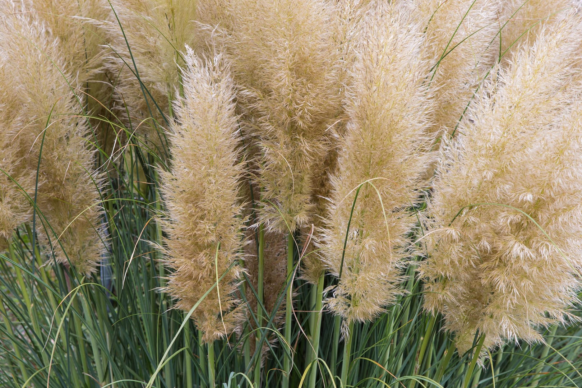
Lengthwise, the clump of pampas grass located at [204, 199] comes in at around 19.3 inches.
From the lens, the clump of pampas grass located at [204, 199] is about 41.0 inches away.
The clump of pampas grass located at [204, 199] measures 4.8 inches across.
